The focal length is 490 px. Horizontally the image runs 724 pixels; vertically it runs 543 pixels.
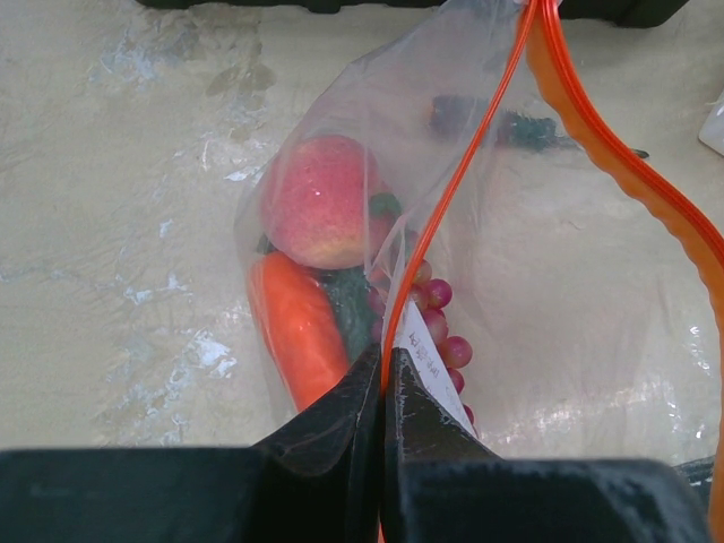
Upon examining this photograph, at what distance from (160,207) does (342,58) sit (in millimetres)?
163

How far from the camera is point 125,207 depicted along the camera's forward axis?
1.139ft

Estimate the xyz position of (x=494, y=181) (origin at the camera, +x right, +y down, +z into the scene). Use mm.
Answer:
(94, -63, 337)

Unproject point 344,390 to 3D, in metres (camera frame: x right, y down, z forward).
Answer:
(-0.003, 0.025, 0.104)

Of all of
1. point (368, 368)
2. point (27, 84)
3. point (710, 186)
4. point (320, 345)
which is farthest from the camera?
point (27, 84)

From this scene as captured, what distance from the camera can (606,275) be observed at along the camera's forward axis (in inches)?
12.94

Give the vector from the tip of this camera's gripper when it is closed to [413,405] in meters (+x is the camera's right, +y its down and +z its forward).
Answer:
(0.001, 0.001, -0.054)

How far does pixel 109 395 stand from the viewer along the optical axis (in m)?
0.339

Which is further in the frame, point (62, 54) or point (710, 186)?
point (62, 54)

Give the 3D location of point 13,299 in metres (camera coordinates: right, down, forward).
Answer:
(-0.229, 0.018, 0.346)

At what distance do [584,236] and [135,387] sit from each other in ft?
1.060

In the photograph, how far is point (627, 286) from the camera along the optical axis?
1.075ft

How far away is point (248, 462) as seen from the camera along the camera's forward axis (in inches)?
1.32

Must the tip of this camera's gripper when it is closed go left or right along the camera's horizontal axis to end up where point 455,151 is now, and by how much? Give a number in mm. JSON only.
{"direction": "right", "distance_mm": 57}

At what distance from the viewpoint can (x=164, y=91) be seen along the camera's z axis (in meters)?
0.352

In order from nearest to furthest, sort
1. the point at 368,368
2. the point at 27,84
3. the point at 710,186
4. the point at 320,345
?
the point at 368,368, the point at 320,345, the point at 710,186, the point at 27,84

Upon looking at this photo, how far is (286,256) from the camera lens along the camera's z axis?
27.2 cm

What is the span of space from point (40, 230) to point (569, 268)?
0.362 m

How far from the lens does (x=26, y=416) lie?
340 mm

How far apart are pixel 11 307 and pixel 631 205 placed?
0.430 metres

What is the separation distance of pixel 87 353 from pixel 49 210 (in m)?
0.100

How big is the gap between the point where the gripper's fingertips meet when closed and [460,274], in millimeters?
197

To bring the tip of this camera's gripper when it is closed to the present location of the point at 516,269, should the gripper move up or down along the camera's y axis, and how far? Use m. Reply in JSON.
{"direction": "up", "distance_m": 0.026}

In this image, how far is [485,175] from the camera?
0.337 meters

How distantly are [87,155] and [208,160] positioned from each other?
0.267 ft

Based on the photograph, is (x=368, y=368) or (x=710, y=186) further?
(x=710, y=186)

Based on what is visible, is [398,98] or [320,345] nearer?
[320,345]
